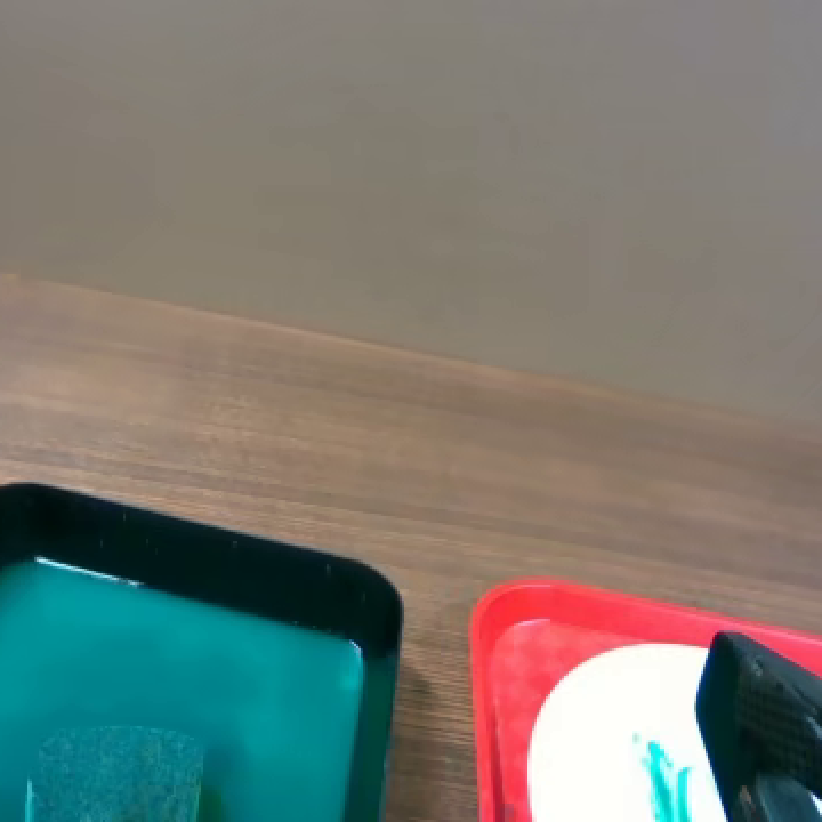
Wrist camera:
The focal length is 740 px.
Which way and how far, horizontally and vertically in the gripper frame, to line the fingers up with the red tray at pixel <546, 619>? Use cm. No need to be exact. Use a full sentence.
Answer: The sideways and vertical offset from the gripper's axis to the red tray at pixel <546, 619> is 10 cm to the right and 18 cm down.
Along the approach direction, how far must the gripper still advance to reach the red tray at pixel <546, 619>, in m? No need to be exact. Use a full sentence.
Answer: The forward distance from the fingertips along the gripper's axis to the red tray at pixel <546, 619> is 0.21 m.
